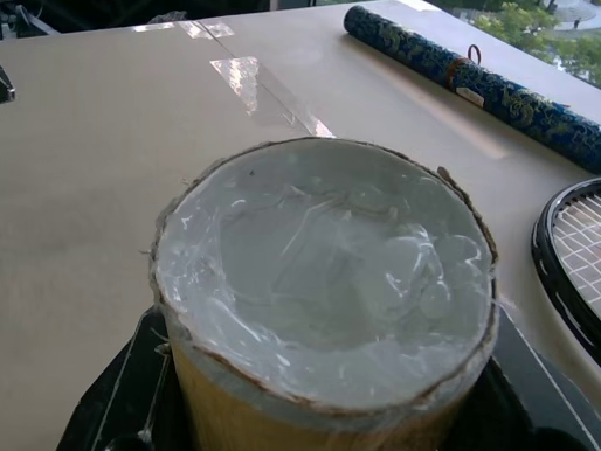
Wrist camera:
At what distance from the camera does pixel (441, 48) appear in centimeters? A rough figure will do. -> From where the picture was taken, pixel (441, 48) is about 54cm away.
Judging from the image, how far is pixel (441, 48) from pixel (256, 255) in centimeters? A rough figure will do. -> The Euclidean distance from pixel (441, 48) to pixel (256, 255) measures 54cm.
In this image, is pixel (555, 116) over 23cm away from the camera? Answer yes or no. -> Yes
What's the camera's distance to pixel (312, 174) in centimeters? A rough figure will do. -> The scene depth at pixel (312, 174) is 8cm.
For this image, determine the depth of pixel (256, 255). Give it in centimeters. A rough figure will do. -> Pixel (256, 255) appears at a camera distance of 7cm.
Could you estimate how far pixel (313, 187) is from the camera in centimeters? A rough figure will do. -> The picture puts pixel (313, 187) at a depth of 7cm.
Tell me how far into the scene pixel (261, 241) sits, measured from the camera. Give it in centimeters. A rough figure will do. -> The camera is separated from pixel (261, 241) by 7cm.
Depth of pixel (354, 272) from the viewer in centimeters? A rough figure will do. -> From the viewpoint of this photo, pixel (354, 272) is 7cm away.
